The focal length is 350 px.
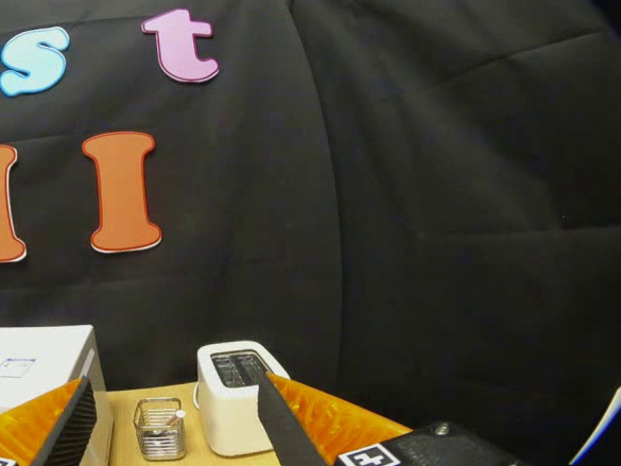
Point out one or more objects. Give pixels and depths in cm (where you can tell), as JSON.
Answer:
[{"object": "small wire holder", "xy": [158, 429]}, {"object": "white toaster", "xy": [236, 397], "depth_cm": 38.6}]

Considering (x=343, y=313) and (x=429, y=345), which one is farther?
(x=343, y=313)

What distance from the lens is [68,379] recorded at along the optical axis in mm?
264

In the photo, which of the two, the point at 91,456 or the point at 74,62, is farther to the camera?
the point at 74,62

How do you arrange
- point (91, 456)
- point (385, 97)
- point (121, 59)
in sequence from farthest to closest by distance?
1. point (385, 97)
2. point (121, 59)
3. point (91, 456)

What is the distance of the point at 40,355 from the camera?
1.001ft

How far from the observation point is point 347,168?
0.881 meters

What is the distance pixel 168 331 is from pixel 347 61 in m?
0.907

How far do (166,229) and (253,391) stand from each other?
1.457 feet

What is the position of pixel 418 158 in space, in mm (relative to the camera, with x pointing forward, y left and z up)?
(732, -259, 180)

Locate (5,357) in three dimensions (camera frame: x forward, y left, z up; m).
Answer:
(0.273, 0.366, -0.195)

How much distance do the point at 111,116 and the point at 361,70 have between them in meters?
0.642

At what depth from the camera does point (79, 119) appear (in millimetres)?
567

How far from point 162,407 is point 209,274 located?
347 mm

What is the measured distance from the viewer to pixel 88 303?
58.6 centimetres

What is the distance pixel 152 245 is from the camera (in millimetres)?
659

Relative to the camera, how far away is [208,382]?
0.410 m

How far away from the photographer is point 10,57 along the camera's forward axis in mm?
458
